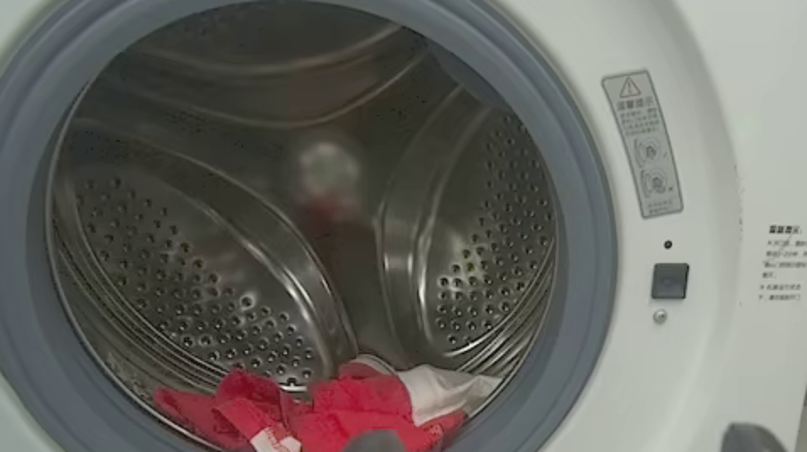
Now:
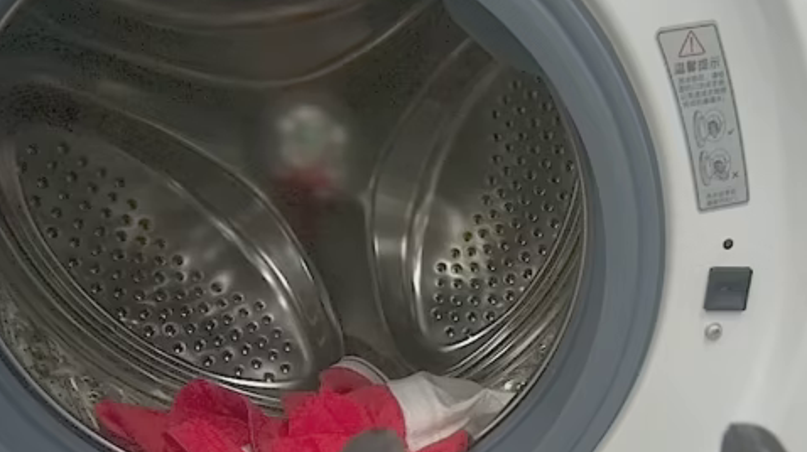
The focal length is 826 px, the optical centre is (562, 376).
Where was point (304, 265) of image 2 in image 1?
[324, 281]
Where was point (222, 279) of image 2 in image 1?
[250, 295]
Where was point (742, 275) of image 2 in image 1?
[680, 270]
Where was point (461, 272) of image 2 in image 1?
[461, 286]
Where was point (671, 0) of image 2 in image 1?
[612, 54]
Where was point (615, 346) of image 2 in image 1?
[578, 329]
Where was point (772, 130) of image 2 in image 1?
[697, 153]
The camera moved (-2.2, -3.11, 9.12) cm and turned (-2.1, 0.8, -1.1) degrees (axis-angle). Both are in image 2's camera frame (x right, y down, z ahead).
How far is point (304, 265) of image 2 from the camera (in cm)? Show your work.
Same point in image 1: (324, 281)
Lens distortion: small
Without the rotation = (324, 281) rotated by (2.1, -0.8, 1.1) degrees = (312, 245)
Disparity in y = 245 - 265 = -20 px
Pixels from centre = 245 - 376 = -131 px
Depth = (focal length × move down - pixels from centre × move ahead) / disparity = (826 × (-3.11) - (-131) × 9.12) / (-20) = (-2568.86 - (-1194.72)) / (-20) = -1374.14 / (-20) = 68.7 cm
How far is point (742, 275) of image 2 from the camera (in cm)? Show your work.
Same point in image 1: (680, 270)
Lens distortion: small
Without the rotation = (680, 270) rotated by (2.1, -0.8, 1.1) degrees = (671, 241)
Disparity in x = 671 - 742 = -71 px
Pixels from centre = 671 - 562 = 109 px
Depth = (focal length × move right - pixels from centre × move ahead) / disparity = (826 × (-2.2) - 109 × 9.12) / (-71) = (-1817.2 - 994.08) / (-71) = -2811.28 / (-71) = 39.6 cm
